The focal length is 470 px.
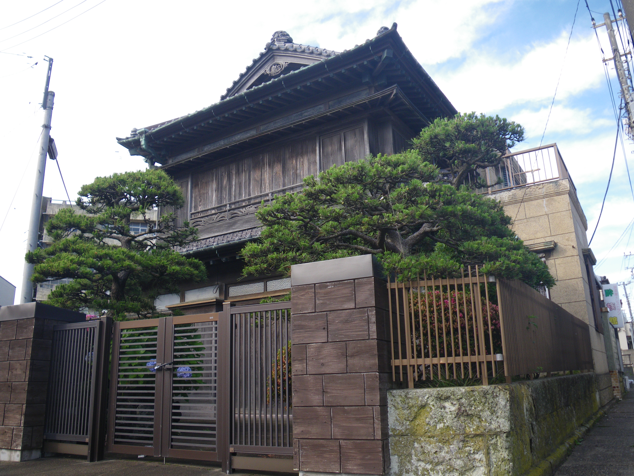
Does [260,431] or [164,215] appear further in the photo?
[164,215]

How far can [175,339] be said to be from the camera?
6457 millimetres

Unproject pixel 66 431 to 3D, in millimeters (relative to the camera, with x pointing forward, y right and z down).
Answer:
(6891, -3700, 2858)

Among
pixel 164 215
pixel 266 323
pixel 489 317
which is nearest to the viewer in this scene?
pixel 489 317

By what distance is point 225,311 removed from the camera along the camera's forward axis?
584 cm

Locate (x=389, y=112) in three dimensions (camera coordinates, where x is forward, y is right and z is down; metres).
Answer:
(10.53, 1.65, -2.83)

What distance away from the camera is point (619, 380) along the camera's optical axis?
52.4ft

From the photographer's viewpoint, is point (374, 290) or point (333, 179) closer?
point (374, 290)

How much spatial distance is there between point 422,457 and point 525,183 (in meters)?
11.1

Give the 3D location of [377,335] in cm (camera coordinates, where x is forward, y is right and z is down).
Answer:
(457, 59, 96)

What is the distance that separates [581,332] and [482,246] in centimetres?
656

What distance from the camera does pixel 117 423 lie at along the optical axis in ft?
21.4

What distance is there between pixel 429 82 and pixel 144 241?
25.0 feet

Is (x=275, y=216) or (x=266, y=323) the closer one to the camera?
(x=266, y=323)

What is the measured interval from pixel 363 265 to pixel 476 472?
83.6 inches

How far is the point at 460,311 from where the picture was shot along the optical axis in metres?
4.95

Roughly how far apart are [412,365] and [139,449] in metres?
3.94

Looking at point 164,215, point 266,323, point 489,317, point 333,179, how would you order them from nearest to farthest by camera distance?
1. point 489,317
2. point 266,323
3. point 333,179
4. point 164,215

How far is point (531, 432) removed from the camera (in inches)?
197

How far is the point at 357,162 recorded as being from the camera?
766cm

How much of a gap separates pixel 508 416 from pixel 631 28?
3631mm

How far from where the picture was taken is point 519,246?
6.86 metres

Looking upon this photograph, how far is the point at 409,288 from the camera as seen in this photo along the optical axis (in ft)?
16.3
